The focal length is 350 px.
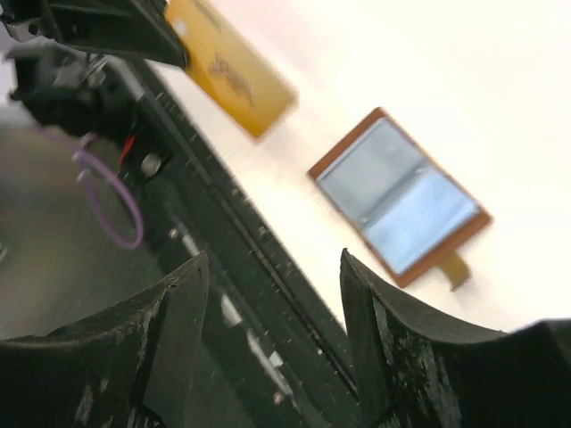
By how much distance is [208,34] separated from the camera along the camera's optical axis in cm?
19.3

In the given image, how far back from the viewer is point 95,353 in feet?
0.198

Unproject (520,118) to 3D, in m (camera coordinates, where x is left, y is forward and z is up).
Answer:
(-0.211, 0.314, 0.089)

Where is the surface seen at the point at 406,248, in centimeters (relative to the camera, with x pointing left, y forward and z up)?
(-11.1, 32.8, -3.0)

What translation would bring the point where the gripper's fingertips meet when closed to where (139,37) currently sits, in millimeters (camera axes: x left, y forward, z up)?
(79, 50, 122)

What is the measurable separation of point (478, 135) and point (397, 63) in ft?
0.361

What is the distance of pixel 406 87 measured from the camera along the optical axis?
1.166 feet

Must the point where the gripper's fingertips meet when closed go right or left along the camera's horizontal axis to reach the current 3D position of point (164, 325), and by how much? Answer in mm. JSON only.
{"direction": "left", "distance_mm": 27}

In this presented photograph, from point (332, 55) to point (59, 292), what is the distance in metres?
0.532

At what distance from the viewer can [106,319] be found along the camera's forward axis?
82 mm

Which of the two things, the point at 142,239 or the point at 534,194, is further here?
the point at 142,239

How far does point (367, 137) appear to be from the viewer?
35.8 cm

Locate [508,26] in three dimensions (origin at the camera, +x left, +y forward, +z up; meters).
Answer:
(-0.205, 0.321, 0.176)

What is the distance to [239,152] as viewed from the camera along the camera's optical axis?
430mm

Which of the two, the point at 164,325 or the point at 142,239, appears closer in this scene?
the point at 164,325

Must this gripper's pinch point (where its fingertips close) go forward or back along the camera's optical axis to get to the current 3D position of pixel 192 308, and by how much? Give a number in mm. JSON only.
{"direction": "back", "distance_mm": 30}

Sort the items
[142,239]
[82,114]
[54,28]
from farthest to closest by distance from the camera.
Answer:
[142,239] → [82,114] → [54,28]

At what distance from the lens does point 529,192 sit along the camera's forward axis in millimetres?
309

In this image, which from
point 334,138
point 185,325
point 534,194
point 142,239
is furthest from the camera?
point 142,239

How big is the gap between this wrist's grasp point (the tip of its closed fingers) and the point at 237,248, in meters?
0.284

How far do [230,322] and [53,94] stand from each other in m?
0.322

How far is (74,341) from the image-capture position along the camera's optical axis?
61mm

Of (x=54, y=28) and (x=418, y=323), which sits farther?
(x=54, y=28)

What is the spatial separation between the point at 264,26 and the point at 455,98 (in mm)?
241

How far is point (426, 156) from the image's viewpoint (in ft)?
1.123

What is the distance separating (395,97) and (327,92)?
0.074 m

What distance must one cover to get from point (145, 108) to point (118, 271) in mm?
236
